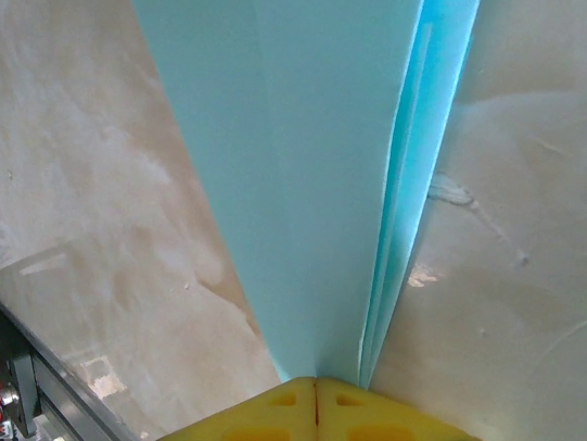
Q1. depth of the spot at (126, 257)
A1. 14.3 cm

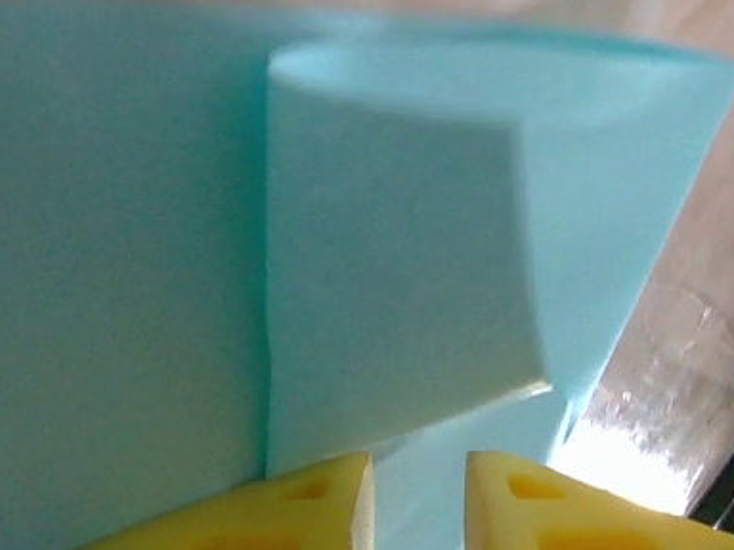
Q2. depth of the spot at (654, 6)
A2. 10.7 cm

